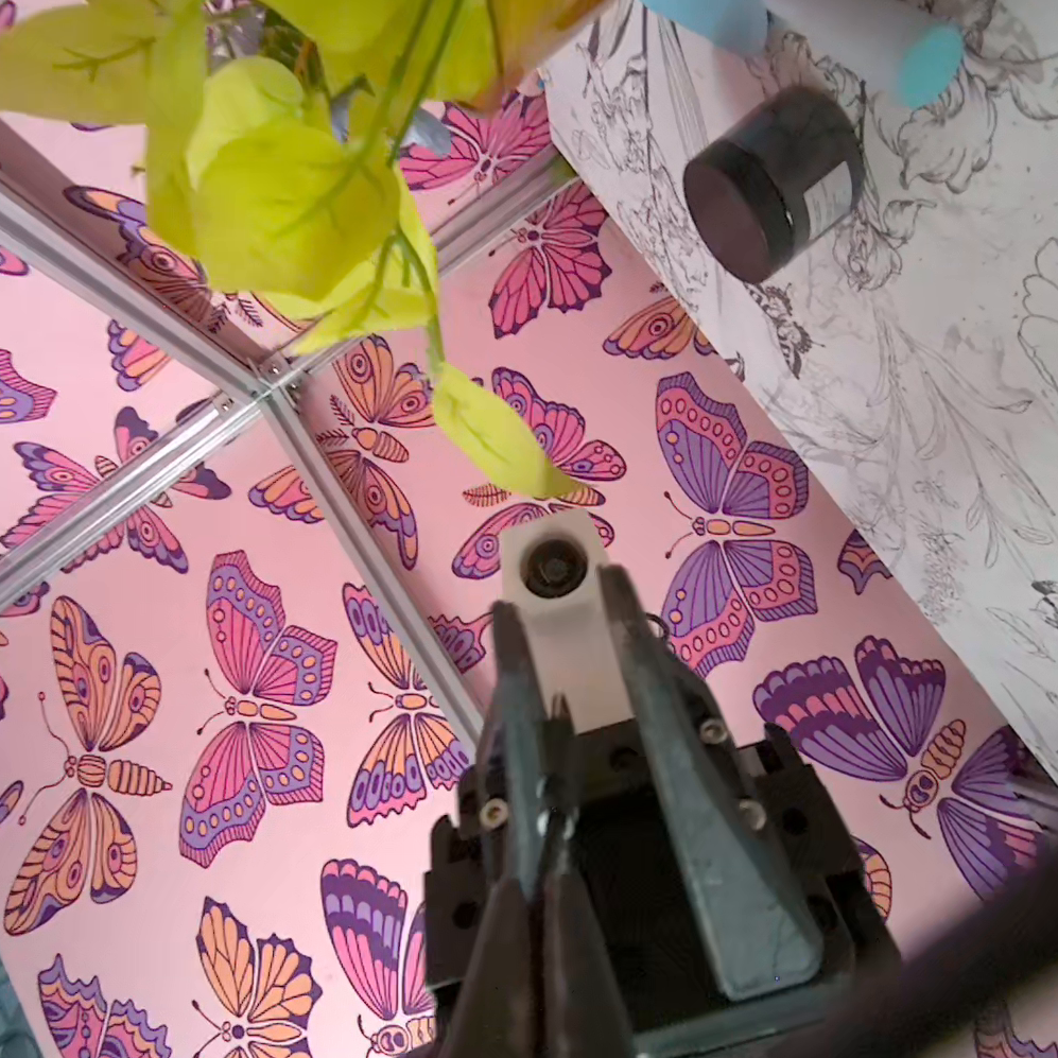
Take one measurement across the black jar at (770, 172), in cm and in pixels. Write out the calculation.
Actual span: about 6.4 cm
Edge pixels: (735, 126), (819, 235)
Apparent span = sqrt((819 - 735)^2 + (235 - 126)^2) = 138 px
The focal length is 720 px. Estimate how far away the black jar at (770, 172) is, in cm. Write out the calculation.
Distance = focal length * actual span / apparent span = 720 * 6.4 / 138 = 33.4 cm
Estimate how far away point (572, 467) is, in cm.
76.2
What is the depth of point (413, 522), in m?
0.772
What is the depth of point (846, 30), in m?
0.272
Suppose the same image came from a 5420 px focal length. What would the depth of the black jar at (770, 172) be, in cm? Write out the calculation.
Distance = focal length * actual span / apparent span = 5420 * 6.4 / 138 = 251.4 cm
